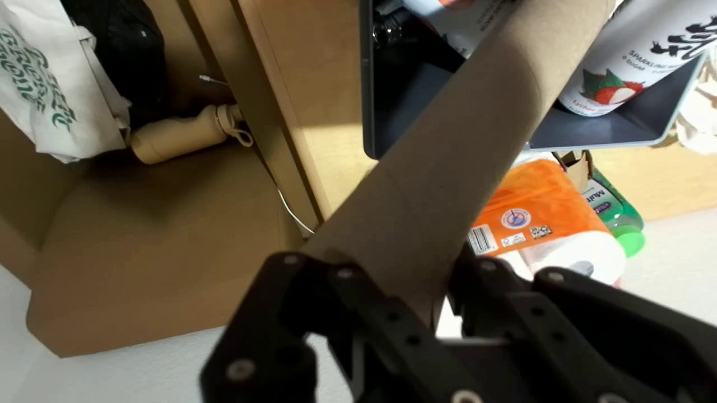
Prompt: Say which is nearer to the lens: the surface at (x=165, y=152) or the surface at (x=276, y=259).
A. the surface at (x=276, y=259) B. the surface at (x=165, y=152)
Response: A.

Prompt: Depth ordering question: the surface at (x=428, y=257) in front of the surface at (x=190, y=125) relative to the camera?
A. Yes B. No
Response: A.

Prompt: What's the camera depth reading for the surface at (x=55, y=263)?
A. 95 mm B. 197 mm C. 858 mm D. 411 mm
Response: C.

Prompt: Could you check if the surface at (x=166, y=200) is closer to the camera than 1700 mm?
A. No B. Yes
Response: B.

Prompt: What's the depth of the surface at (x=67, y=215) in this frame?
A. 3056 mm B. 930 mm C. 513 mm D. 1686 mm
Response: B.

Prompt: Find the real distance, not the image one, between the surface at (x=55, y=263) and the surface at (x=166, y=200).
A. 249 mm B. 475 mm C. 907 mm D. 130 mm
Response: A.

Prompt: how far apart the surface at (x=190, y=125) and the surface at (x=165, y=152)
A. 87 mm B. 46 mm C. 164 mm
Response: A.

